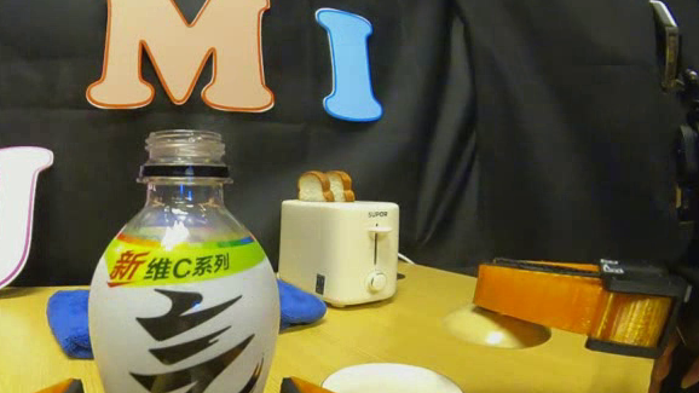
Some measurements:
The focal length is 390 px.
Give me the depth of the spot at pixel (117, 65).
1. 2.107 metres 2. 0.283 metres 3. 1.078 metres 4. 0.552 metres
4
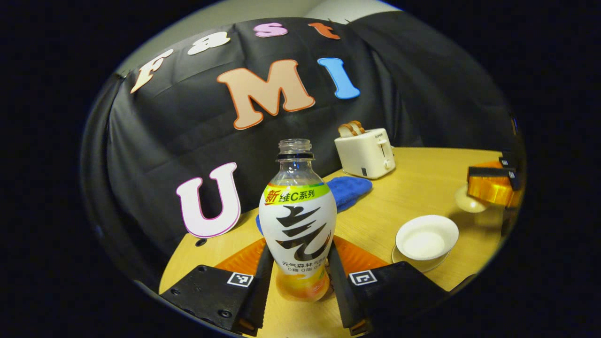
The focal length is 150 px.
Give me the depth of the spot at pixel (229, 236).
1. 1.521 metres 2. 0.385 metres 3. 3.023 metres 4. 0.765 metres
2
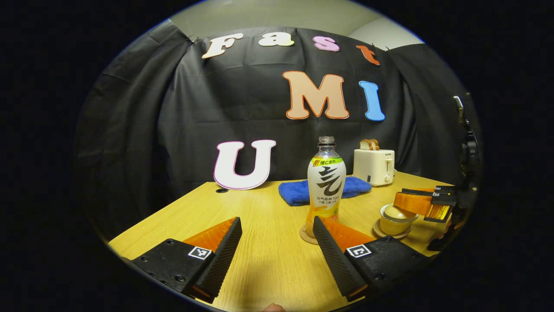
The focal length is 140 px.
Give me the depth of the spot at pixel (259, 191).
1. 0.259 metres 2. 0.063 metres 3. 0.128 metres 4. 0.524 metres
4
